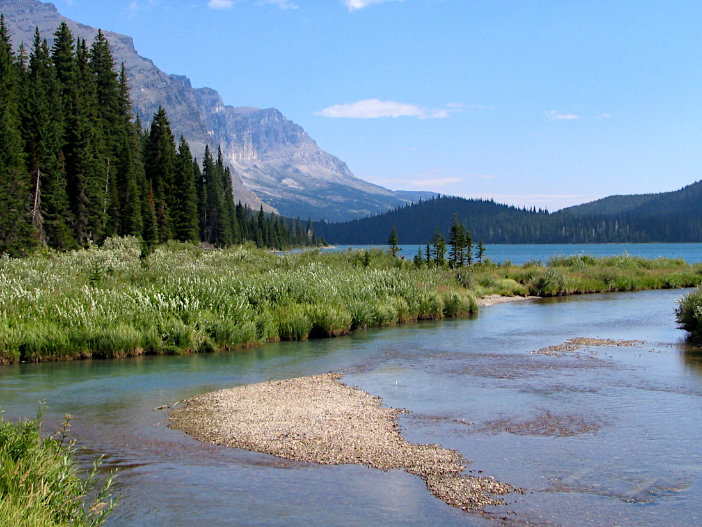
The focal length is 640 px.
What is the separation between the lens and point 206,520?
308 inches

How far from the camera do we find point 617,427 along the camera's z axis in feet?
38.8

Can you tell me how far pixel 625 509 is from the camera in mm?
8056

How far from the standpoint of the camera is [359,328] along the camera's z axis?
27.5m

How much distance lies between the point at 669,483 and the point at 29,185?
2232 inches

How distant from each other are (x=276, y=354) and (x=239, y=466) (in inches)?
427

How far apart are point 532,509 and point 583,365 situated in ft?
36.7

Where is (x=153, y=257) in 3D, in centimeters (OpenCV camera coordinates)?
(-1273, -41, 4137)

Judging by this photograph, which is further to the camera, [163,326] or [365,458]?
[163,326]

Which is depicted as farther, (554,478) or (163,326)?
(163,326)

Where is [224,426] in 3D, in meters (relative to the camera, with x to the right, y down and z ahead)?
(-2.33, 3.02, 11.88)

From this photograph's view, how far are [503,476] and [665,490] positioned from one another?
83.9 inches

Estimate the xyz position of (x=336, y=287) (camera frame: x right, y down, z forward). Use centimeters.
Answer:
(-65, 104, 2831)

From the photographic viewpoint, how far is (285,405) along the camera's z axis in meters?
13.4

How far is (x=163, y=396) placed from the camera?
14538mm

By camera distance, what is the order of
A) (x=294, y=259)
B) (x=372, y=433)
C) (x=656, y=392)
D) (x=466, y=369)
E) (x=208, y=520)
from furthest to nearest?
(x=294, y=259) → (x=466, y=369) → (x=656, y=392) → (x=372, y=433) → (x=208, y=520)

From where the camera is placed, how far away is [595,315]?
32786 mm

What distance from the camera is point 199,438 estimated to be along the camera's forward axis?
11.3 metres

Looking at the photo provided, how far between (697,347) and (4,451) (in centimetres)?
2110

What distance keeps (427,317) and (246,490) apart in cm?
2347

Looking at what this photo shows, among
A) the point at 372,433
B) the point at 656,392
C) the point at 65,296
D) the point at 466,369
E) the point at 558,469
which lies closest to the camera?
the point at 558,469

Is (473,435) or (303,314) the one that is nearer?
(473,435)

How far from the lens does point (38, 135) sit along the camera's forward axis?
2258 inches
